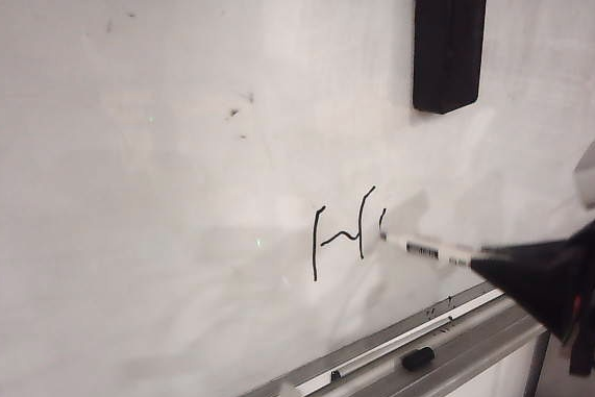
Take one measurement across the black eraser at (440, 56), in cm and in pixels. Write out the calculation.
Real size: about 5.3 cm
Endpoints: (412, 56), (480, 57)
Apparent size = sqrt((480 - 412)^2 + (57 - 56)^2) = 68 px
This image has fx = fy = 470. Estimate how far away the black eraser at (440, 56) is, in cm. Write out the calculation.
Depth = focal length * real size / apparent size = 470 * 5.3 / 68 = 36.6 cm
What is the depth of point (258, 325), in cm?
36.9
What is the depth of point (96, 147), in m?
0.249
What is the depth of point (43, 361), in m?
0.276
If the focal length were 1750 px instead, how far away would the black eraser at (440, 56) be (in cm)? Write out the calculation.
Depth = focal length * real size / apparent size = 1750 * 5.3 / 68 = 136.4 cm
